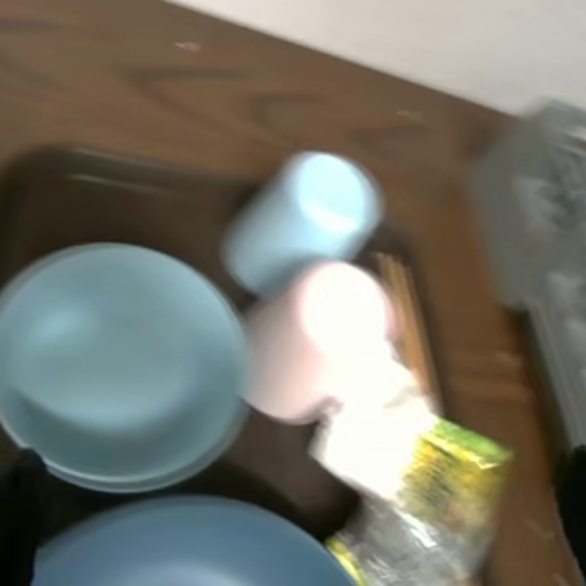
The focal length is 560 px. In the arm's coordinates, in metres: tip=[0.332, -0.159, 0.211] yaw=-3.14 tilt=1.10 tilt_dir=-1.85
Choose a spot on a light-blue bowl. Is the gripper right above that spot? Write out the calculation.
Light-blue bowl: at (114, 365)
Spot straight below the gripper: (97, 566)
Gap right in the image ~ -0.007 m (measured parallel to the ground, though from here the point appears right of the landing spot)
Gap up in the image ~ 0.099 m
Image right, in the arm's axes = (cos(yaw), sin(yaw)) = (cos(-3.14), sin(-3.14)) = (-1.000, -0.002)
Image up, in the arm's axes = (-sin(yaw), cos(yaw)) = (0.002, -1.000)
Move = gap right * image right + gap up * image up = -0.007 * (-1.000, -0.002) + 0.099 * (0.002, -1.000) = (0.007, -0.099) m
Goal = tip + move = (0.332, -0.159) + (0.007, -0.099) = (0.339, -0.258) m
Length of the move = sqrt(0.007**2 + (-0.099)**2) = 0.099 m
Lined up (within 0.02 m)? 0.099 >= 0.02, so no
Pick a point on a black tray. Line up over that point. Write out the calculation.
Black tray: at (80, 196)
Spot straight below the gripper: (97, 566)
Gap right in the image ~ -0.047 m
Gap up in the image ~ 0.205 m
Image right, in the arm's axes = (cos(yaw), sin(yaw)) = (cos(-3.14), sin(-3.14)) = (-1.000, -0.002)
Image up, in the arm's axes = (-sin(yaw), cos(yaw)) = (0.002, -1.000)
Move = gap right * image right + gap up * image up = -0.047 * (-1.000, -0.002) + 0.205 * (0.002, -1.000) = (0.047, -0.205) m
Goal = tip + move = (0.332, -0.159) + (0.047, -0.205) = (0.379, -0.364) m
Length of the move = sqrt(0.047**2 + (-0.205)**2) = 0.210 m
Already lined up (within 0.02 m)? 0.210 >= 0.02, so no
